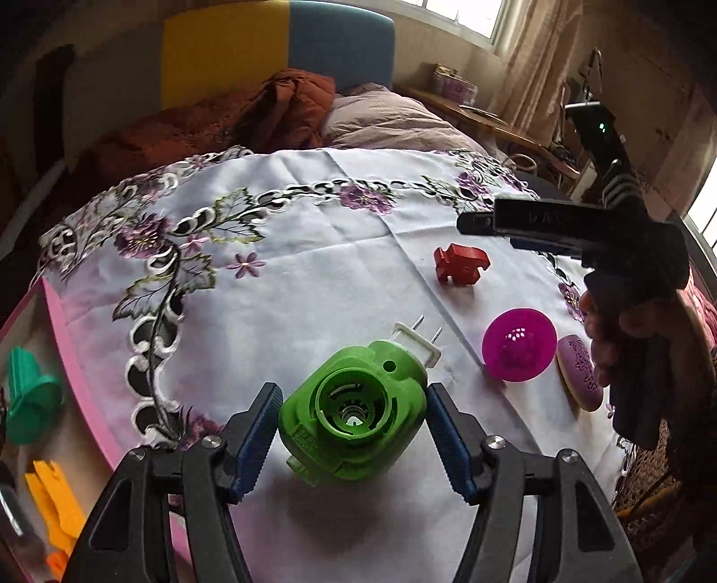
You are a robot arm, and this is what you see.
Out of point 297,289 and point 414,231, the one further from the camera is point 414,231.
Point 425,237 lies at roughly 0.257 m from the camera.
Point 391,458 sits 0.092 m from the camera.
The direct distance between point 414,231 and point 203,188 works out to 0.232 m.
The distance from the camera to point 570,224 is 0.101 m.
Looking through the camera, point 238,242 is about 0.206 m away.
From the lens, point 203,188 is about 0.249 m away.
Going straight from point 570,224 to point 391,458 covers 0.138 m.
